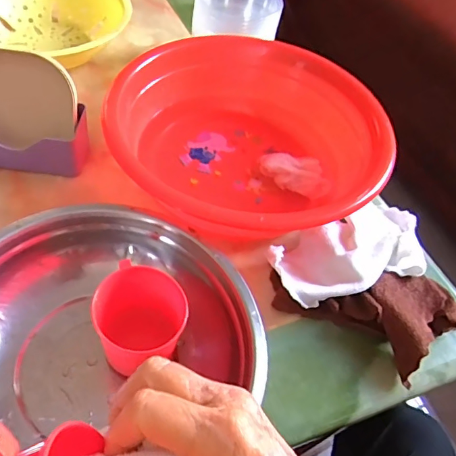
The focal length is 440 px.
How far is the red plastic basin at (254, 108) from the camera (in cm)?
51.4
